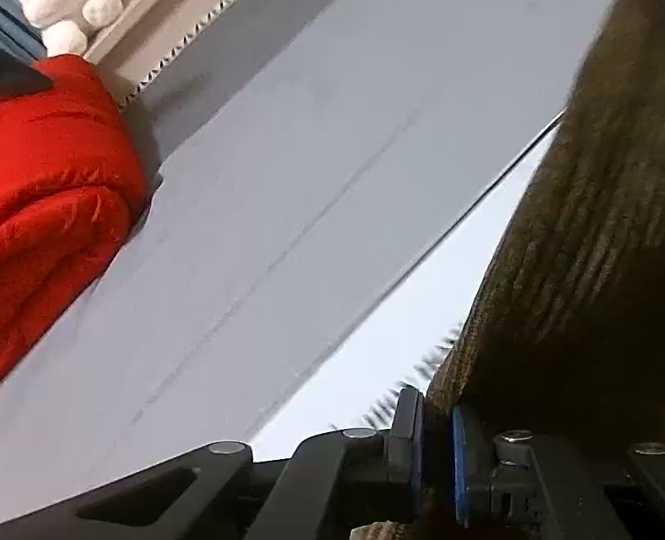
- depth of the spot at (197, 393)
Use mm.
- The spot at (197, 393) sits about 542mm away.
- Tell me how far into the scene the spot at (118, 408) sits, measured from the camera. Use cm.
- About 62.5cm.
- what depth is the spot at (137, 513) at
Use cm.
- It's 7.7cm away.
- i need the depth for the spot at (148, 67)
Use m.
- Roughly 1.235m.
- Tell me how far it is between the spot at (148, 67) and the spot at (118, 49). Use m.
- Somewhere around 0.080m.
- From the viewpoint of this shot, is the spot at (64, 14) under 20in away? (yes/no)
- No.
